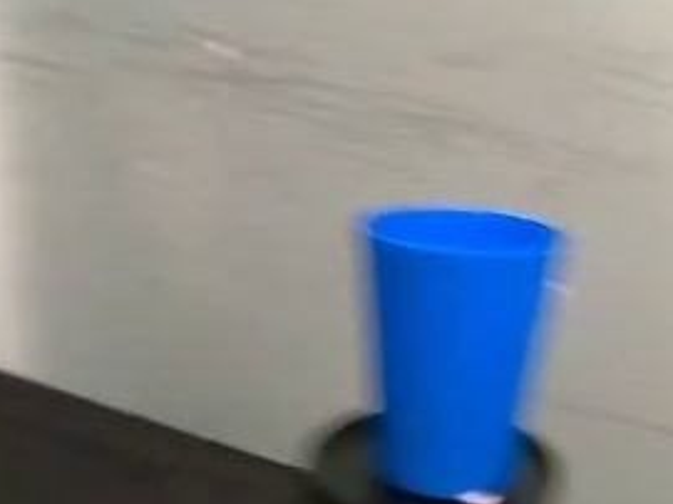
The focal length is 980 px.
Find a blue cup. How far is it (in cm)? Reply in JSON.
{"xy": [455, 346], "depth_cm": 28.5}
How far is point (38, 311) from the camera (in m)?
1.013
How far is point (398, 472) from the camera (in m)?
0.308
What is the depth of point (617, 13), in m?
0.654
